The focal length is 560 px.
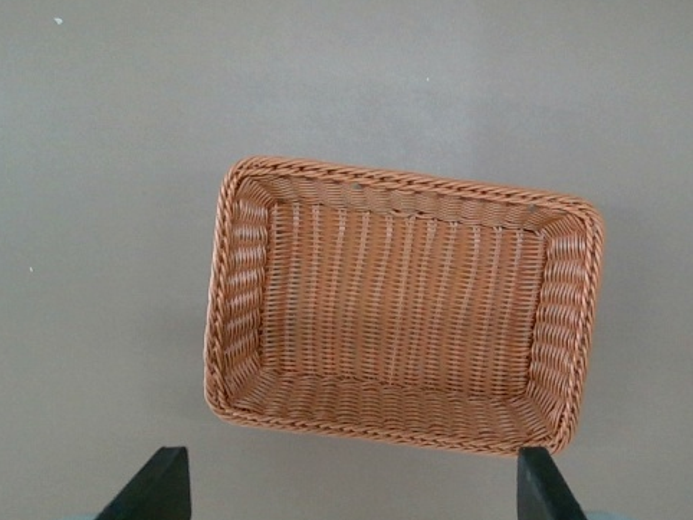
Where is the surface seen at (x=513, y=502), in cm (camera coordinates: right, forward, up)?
(17.5, 57.2, -25.3)

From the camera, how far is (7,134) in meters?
0.573

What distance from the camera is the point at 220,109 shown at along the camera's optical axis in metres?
0.555

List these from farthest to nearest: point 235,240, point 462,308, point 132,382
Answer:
point 132,382, point 462,308, point 235,240

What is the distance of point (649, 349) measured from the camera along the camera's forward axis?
21.55 inches

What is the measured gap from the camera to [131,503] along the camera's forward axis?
0.125 meters

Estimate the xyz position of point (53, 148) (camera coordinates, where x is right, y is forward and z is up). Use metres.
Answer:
(-0.289, 0.571, 0.111)

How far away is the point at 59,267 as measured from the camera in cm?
58.3

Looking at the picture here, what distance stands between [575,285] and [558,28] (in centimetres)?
25.2

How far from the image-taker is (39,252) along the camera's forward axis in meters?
0.583

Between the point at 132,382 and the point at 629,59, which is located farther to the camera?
the point at 132,382

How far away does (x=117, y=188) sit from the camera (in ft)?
1.872

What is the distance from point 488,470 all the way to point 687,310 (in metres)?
0.262

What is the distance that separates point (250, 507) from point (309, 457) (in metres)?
0.083

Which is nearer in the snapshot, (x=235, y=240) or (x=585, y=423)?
(x=235, y=240)

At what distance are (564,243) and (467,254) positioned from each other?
9.2 cm

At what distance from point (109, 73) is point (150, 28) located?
0.060 metres

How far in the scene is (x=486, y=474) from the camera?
572 millimetres

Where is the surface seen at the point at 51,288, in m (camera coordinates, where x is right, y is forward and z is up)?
(-0.298, 0.586, -0.028)

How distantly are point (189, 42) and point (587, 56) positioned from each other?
390mm

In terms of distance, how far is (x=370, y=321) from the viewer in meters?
0.559

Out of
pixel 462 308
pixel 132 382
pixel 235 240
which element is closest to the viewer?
pixel 235 240

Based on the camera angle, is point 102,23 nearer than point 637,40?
No
